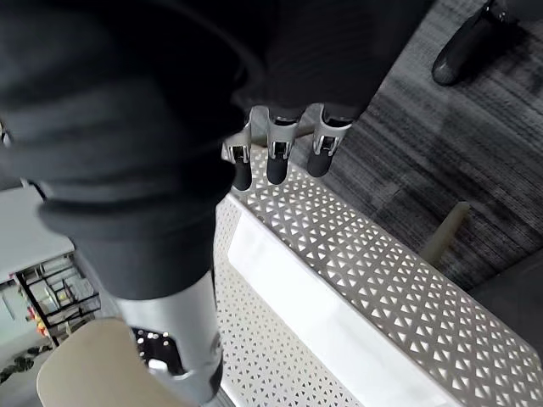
<question>Say which is nearer to the lens: pixel [474, 128] or pixel [215, 364].</question>
<answer>pixel [215, 364]</answer>
<question>Pixel [397, 310] is how far from the camera?</question>
<answer>approximately 20.0 centimetres</answer>
<question>Which is farther away in this picture, pixel [506, 246] or pixel [397, 301]?</question>
<answer>pixel [506, 246]</answer>
<question>distance from camera to pixel [243, 321]?</question>
<answer>approximately 40.1 centimetres</answer>
<question>How far is pixel [506, 163] from me, looking through this camera?</question>
<answer>approximately 48.3 centimetres</answer>
<question>Q: distance between pixel [506, 246] and pixel [397, 301]?</question>
<answer>approximately 50.9 centimetres</answer>
<question>Give an estimate of the distance between pixel [506, 163] and pixel [243, 321].</question>
<answer>approximately 56.6 centimetres</answer>
